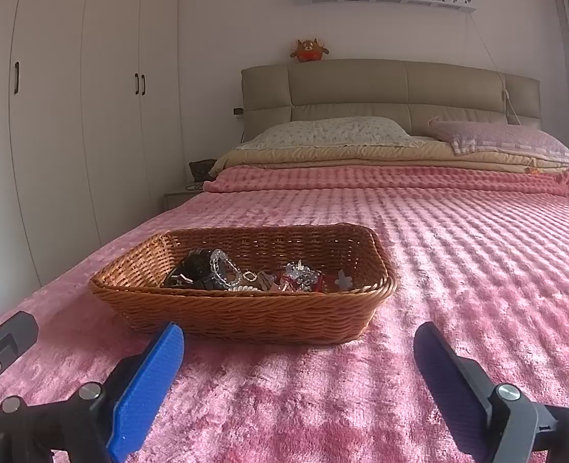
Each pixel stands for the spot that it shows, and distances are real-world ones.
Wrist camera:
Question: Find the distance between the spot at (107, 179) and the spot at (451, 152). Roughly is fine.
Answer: approximately 1.5 m

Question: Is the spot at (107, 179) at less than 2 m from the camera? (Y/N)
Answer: Y

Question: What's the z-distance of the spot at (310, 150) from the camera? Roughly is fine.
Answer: approximately 1.2 m

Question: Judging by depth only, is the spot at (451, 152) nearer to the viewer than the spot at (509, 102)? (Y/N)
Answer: Y

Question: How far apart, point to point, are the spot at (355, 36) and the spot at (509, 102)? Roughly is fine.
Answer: approximately 1.0 m

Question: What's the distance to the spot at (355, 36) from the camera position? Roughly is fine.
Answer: approximately 1.6 m

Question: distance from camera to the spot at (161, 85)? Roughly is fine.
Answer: approximately 1.7 m

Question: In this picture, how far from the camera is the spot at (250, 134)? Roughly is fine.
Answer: approximately 1.8 m

